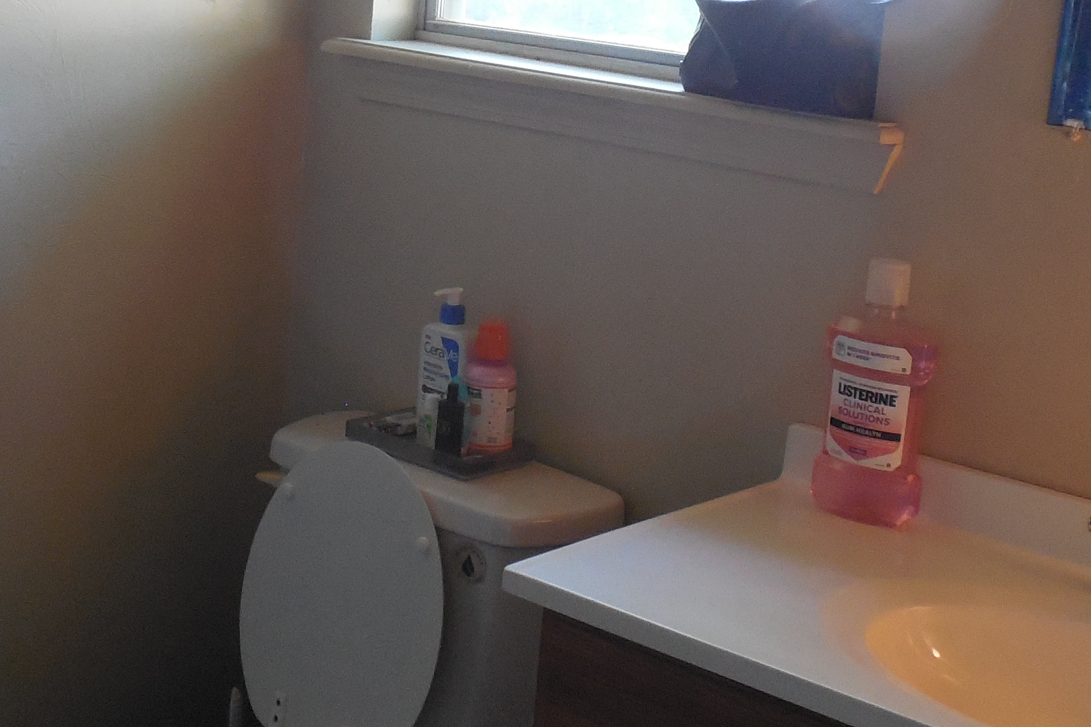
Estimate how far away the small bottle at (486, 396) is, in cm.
208.6
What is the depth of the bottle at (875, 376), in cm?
178.0
